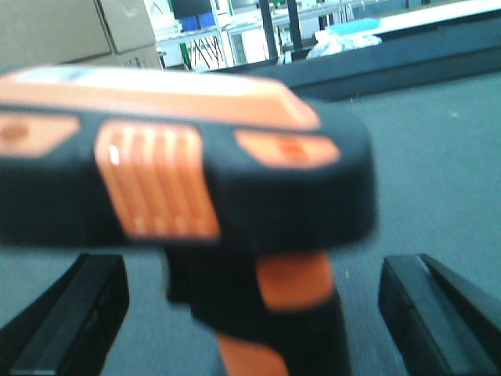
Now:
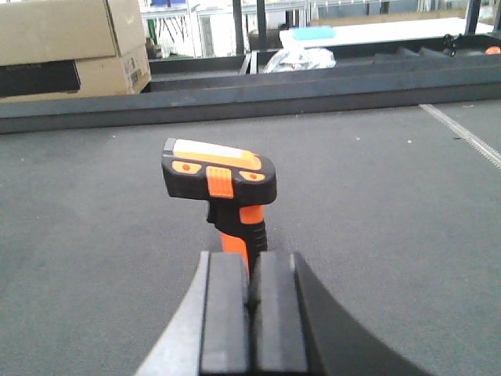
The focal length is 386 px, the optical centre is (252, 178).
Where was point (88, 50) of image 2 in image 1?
[77, 49]
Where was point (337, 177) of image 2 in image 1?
[440, 172]
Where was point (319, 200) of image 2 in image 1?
[421, 213]
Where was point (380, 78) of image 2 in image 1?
[470, 31]
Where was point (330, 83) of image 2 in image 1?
[396, 48]
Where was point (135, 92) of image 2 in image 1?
hidden
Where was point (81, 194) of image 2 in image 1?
hidden
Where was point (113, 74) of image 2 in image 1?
hidden
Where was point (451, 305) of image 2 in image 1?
out of view
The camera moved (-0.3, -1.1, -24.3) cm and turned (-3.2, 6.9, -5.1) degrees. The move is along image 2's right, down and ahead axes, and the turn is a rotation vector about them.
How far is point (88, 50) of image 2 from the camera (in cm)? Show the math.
In image 1: (77, 49)
Lens distortion: small
With the camera's turn undone = (77, 49) rotated by (3.2, -6.9, 5.1) degrees = (27, -3)
Parallax in x = 27 - 88 = -61 px
Pixels from centre = 27 - 252 = -225 px
Depth = (focal length · move right - pixels from centre · move ahead) / parallax = (386 · (-0.3) - (-225) · (-24.3)) / (-61) = (-115.8 - 5467.5) / (-61) = -5583.3 / (-61) = 91.5 cm
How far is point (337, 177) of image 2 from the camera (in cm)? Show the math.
In image 1: (440, 172)
Lens distortion: small
With the camera's turn undone = (440, 172) rotated by (3.2, -6.9, 5.1) degrees = (386, 165)
Parallax in x = 386 - 337 = 49 px
Pixels from centre = 386 - 252 = 134 px
Depth = (focal length · move right - pixels from centre · move ahead) / parallax = (386 · (-0.3) - 134 · (-24.3)) / 49 = (-115.8 - (-3256.2)) / 49 = 3140.4 / 49 = 64.1 cm
